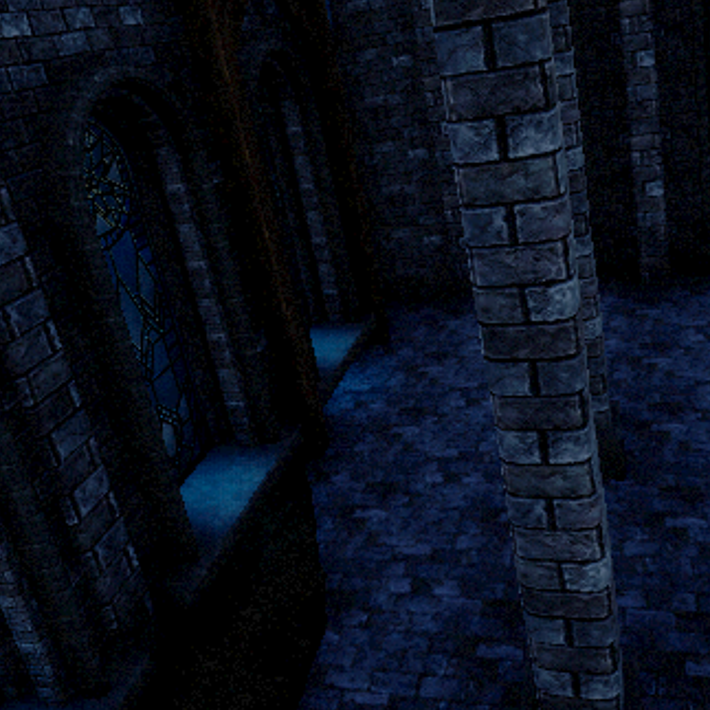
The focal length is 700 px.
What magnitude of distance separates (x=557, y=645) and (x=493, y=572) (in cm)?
217

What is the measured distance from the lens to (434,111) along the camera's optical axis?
34.8 feet

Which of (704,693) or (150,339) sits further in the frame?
(150,339)

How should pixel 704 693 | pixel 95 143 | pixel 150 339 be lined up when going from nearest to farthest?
pixel 704 693
pixel 95 143
pixel 150 339

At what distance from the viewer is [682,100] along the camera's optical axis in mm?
9689

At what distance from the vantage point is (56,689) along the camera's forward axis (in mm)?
5343

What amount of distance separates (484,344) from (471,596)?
11.3 feet

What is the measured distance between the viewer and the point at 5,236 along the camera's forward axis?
4758mm

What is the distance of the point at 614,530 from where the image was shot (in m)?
6.58

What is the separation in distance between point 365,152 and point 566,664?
28.7 feet

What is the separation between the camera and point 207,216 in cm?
682

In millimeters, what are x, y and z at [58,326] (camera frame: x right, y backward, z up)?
(-2160, -5307, 253)

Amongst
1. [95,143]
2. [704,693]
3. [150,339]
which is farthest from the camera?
[150,339]

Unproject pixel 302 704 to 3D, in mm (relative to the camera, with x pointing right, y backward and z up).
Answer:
(-372, -5786, -2543)

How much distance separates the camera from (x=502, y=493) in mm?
7364

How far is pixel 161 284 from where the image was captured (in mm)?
7102

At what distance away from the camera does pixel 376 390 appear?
980cm

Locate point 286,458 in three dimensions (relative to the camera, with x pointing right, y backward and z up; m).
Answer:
(-0.71, -7.88, -1.04)

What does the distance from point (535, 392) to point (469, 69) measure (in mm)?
1632

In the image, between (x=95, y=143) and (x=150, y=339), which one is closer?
(x=95, y=143)

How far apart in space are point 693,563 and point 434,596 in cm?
218

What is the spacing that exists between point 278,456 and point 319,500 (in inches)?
27.0
